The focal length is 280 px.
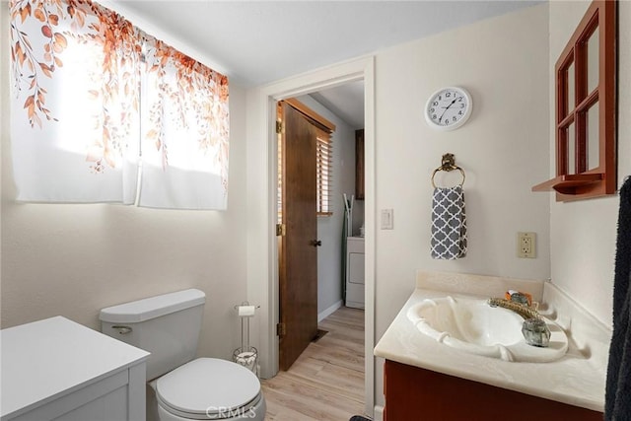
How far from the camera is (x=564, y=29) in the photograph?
112 cm

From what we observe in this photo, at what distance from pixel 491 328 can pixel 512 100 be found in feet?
3.51

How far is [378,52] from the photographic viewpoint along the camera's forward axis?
5.49 feet

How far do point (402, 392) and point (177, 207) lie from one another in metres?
1.36

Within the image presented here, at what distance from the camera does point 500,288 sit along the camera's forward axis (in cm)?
135

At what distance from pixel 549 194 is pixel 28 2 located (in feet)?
7.43

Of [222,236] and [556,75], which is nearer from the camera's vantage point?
[556,75]

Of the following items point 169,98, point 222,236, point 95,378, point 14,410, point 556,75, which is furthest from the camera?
point 222,236

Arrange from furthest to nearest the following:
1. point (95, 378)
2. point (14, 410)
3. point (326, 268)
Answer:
1. point (326, 268)
2. point (95, 378)
3. point (14, 410)

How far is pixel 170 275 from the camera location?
5.23 feet

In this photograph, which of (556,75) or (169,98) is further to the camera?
(169,98)

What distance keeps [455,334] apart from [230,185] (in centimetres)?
162

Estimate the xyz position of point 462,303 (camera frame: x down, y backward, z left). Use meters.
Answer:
(0.42, -1.27, -0.67)

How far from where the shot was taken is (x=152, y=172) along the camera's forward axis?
1.42 metres

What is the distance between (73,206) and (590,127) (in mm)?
1938

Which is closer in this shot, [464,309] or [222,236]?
[464,309]

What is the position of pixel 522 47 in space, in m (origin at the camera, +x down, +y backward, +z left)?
(-0.78, -1.34, -0.99)

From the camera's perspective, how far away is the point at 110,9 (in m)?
1.28

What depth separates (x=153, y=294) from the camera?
1.50 m

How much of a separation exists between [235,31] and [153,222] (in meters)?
1.10

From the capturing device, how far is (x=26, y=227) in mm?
1083

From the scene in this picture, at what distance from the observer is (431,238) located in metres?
1.47

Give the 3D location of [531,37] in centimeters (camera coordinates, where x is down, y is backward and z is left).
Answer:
(-81, -132, -102)
